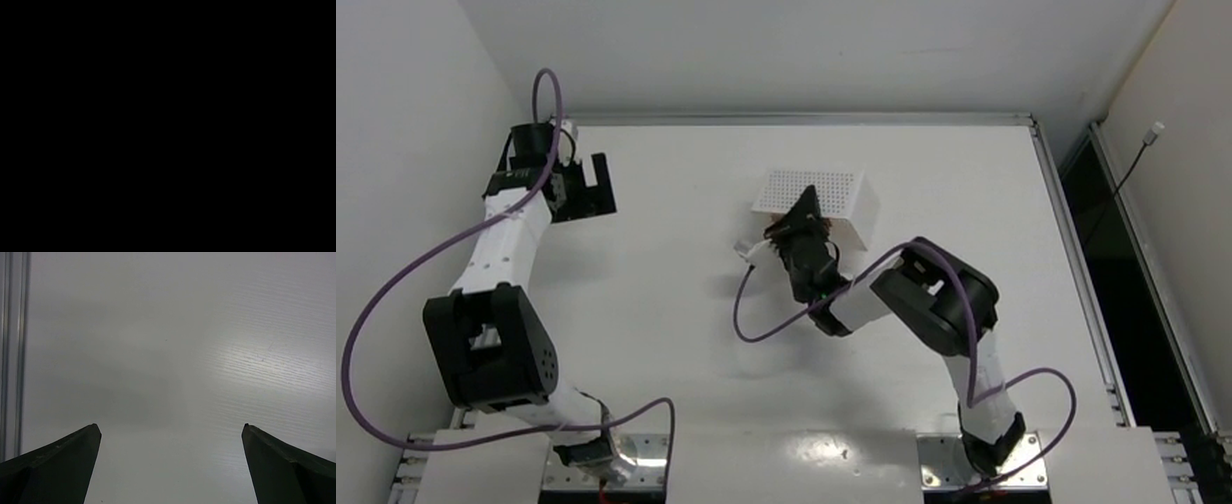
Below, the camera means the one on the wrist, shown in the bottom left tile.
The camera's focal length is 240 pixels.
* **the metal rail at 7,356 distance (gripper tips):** 25 cm
